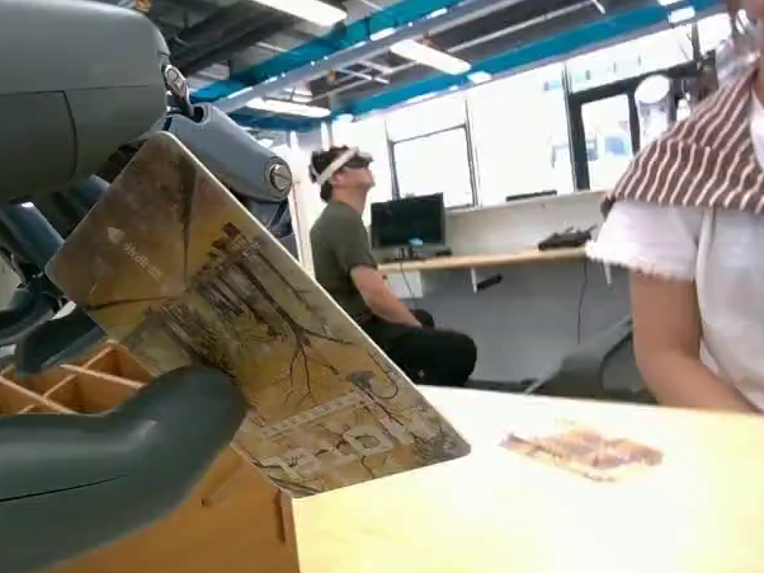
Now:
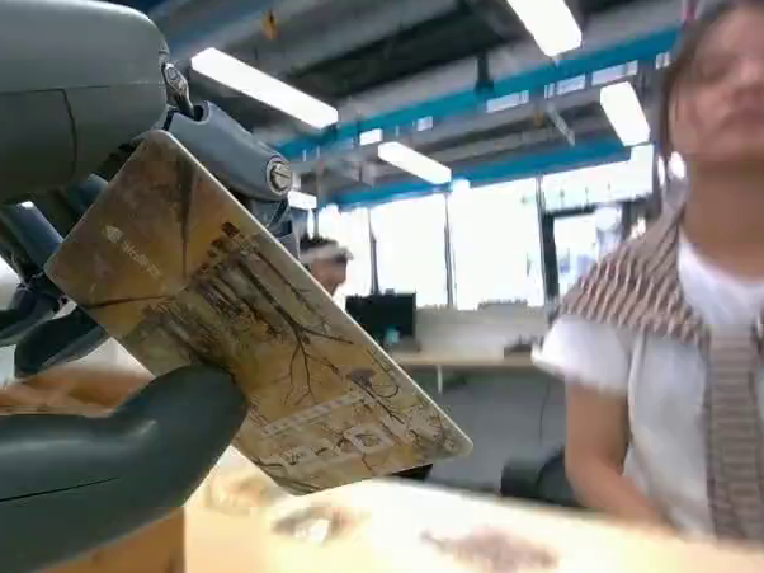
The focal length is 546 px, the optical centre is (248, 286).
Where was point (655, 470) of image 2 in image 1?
[731, 355]
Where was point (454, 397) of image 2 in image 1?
[492, 295]
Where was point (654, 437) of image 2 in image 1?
[728, 320]
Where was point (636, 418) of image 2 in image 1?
[706, 303]
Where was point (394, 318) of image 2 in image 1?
[421, 222]
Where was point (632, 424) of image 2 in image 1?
[703, 310]
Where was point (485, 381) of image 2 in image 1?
[521, 278]
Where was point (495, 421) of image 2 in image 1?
[531, 316]
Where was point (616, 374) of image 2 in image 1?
[682, 258]
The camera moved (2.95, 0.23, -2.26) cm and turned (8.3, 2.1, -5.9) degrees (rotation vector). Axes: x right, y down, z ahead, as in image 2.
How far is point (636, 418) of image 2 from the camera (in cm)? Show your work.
Match in image 1: (706, 303)
Lens distortion: small
Corrected for the turn = (706, 303) rotated by (-8.3, -2.1, 5.9) degrees = (674, 427)
Shift in x = 674 - 636 = 38 px
Pixels from centre = 674 - 248 = 426 px
Depth = (focal length · move right - pixels from centre · move ahead) / shift = (546 · 2.95 - 426 · (-2.26)) / 38 = (1610.7 - (-962.76)) / 38 = 2573.46 / 38 = 67.7 cm
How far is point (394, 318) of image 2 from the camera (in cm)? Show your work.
Match in image 1: (421, 222)
Lens distortion: small
Corrected for the turn = (421, 222) rotated by (-8.3, -2.1, 5.9) degrees = (400, 318)
Shift in x = 400 - 394 = 6 px, too small to triangulate
Depth by eye ≈ 288.3 cm
